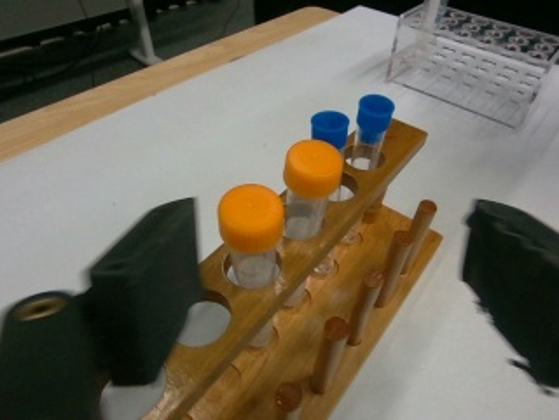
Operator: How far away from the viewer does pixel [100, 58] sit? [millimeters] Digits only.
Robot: 1781
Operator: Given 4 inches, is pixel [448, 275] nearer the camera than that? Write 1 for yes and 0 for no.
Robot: 0
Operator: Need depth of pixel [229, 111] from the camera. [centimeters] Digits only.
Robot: 39.0
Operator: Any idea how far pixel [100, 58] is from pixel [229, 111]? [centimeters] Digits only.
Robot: 169.9
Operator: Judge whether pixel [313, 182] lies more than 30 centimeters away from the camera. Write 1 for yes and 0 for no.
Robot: 0
